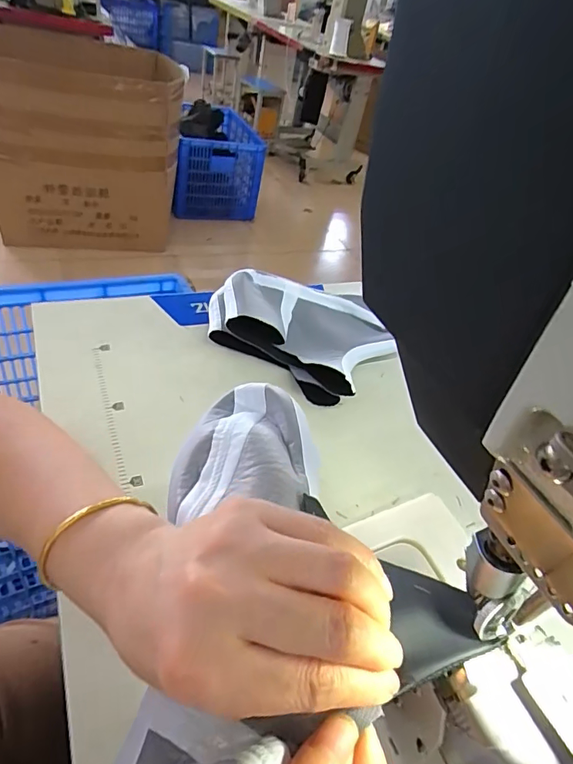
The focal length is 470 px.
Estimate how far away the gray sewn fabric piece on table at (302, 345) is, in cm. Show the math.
Edge pixels: (209, 300), (354, 390)
Physical span ≈ 22.5 cm
Span in the image = sqrt((354 - 209)^2 + (390 - 300)^2) = 171 px
Distance = focal length * physical span / span in the image = 470 * 22.5 / 171 = 61.8 cm
